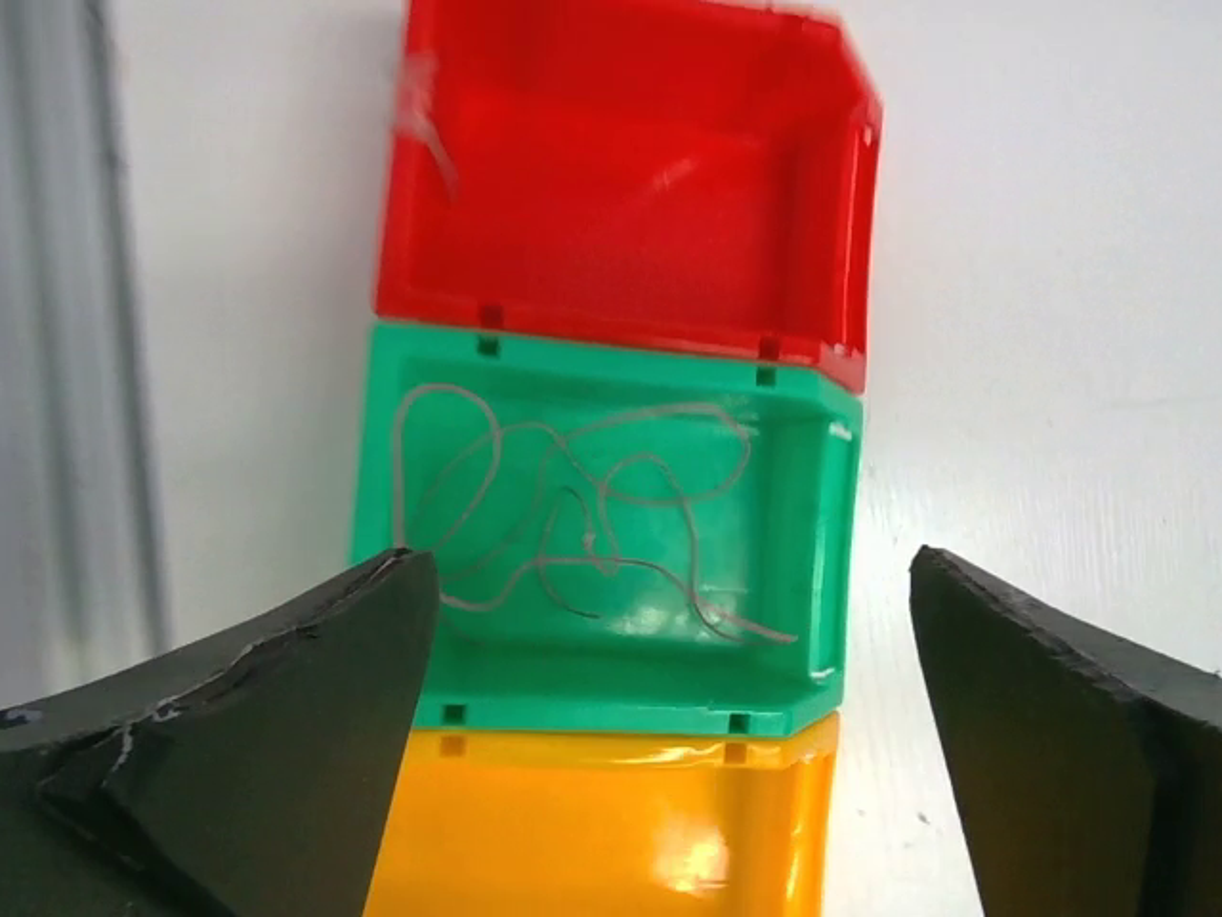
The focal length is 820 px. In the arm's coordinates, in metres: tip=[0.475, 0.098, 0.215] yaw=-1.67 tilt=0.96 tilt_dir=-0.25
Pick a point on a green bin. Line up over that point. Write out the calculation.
Green bin: at (835, 499)
Spot straight below the gripper: (589, 547)
Gap right in the picture ≈ 0.093 m
Gap up in the picture ≈ 0.019 m
Picture right, in the arm's axes = (cos(yaw), sin(yaw)) = (cos(-1.67), sin(-1.67)) = (-0.099, -0.995)
Picture up, in the arm's axes = (-sin(yaw), cos(yaw)) = (0.995, -0.099)
Move = gap right × picture right + gap up × picture up = 0.093 × (-0.099, -0.995) + 0.019 × (0.995, -0.099) = (0.010, -0.094) m
Target = tip + move = (0.475, 0.098) + (0.010, -0.094) = (0.485, 0.004) m
Distance to move = √(0.010² + (-0.094)²) = 0.095 m
Lined up before moving (within 0.02 m)? 0.095 ≥ 0.02, so no
